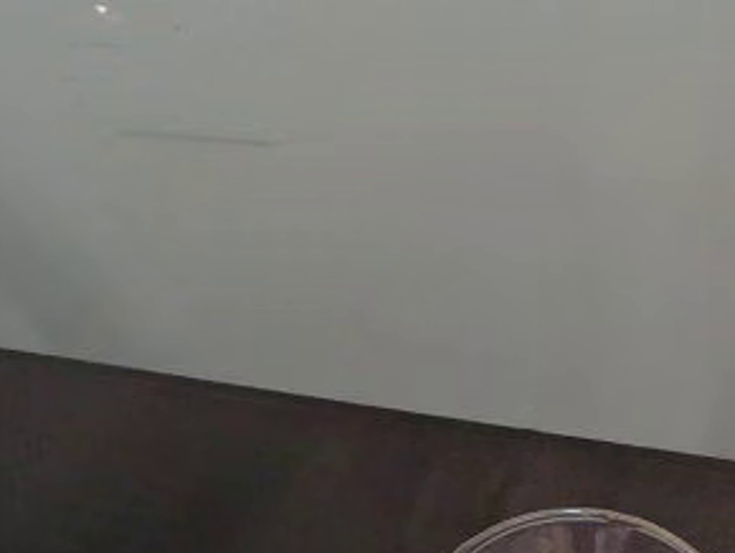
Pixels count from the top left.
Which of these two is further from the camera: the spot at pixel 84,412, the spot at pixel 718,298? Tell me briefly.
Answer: The spot at pixel 718,298, it's more distant.
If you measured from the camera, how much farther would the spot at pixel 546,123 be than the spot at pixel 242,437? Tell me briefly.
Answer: The spot at pixel 546,123 sits 8.2 inches further back.
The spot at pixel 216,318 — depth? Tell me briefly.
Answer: I'd say 31.0 inches.
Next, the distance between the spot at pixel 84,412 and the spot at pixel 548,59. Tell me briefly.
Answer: Roughly 12.7 inches.
